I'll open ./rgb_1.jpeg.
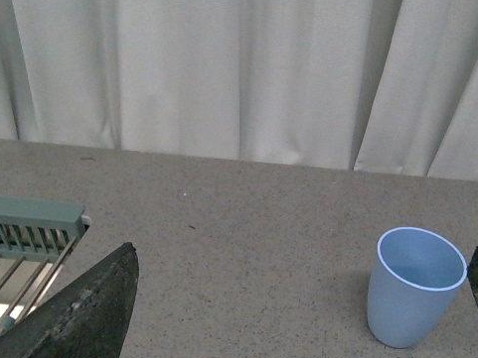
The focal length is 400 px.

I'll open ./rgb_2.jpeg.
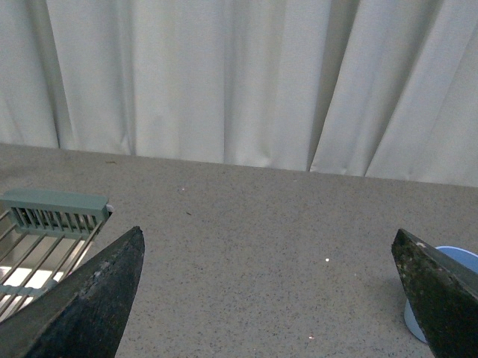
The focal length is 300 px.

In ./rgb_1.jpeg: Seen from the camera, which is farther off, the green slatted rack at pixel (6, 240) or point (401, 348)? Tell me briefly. The green slatted rack at pixel (6, 240), I'd say.
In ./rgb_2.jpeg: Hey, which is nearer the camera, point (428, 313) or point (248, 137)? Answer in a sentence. Point (428, 313) is the nearer one.
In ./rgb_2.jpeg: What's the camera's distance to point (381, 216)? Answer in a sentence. The camera is 0.555 m from point (381, 216).
